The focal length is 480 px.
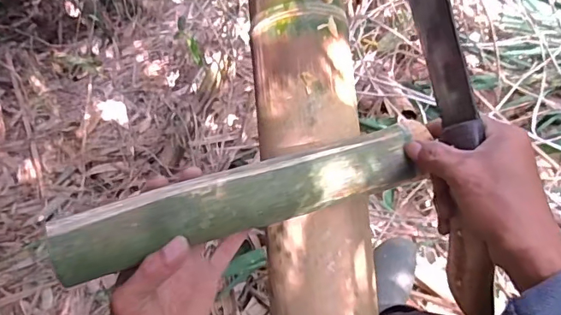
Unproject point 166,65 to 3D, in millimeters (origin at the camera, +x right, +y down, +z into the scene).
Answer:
(-616, -496, 2589)

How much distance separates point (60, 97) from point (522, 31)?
2.113 m

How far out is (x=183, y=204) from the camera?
34.5cm

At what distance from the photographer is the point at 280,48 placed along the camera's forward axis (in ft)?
1.442

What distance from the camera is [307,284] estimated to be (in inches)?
16.33

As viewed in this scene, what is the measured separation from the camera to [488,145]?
0.343m

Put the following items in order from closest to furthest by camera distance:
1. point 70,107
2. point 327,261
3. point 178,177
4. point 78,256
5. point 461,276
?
point 78,256 < point 461,276 < point 327,261 < point 178,177 < point 70,107

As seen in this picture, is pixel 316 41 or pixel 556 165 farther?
pixel 556 165

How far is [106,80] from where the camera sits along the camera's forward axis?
2.625m

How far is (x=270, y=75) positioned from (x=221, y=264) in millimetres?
176

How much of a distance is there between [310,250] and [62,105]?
90.43 inches

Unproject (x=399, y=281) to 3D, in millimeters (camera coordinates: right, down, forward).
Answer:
(215, 223, 865)

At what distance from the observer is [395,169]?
1.264 feet

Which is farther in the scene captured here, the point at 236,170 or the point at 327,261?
the point at 327,261

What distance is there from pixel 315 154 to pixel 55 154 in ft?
6.125

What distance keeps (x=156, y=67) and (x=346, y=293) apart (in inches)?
93.92

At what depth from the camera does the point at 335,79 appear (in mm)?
443

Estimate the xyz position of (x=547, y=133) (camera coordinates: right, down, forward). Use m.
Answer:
(0.838, -0.074, 1.505)

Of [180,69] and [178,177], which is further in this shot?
[180,69]

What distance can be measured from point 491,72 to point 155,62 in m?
1.789

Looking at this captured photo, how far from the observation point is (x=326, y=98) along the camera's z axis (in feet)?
1.424

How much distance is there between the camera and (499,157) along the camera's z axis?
1.074ft

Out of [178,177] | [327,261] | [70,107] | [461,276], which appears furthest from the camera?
[70,107]
